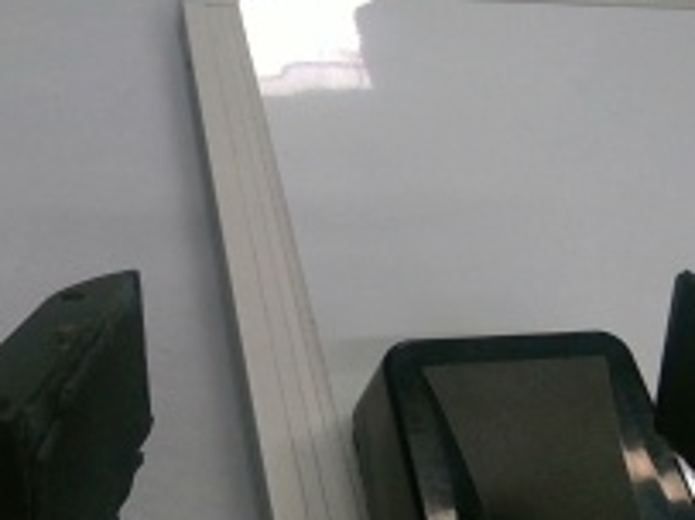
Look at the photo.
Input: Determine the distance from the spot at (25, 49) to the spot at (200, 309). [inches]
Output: Roughly 3.7 in.
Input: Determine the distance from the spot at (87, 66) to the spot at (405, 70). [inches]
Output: Roughly 3.5 in.
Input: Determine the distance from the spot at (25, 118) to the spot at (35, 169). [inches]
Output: Roughly 0.7 in.
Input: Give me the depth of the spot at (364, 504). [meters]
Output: Roughly 0.137 m.
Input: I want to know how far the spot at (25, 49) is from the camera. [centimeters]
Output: 20.0 cm, roughly.
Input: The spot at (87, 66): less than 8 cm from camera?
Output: no
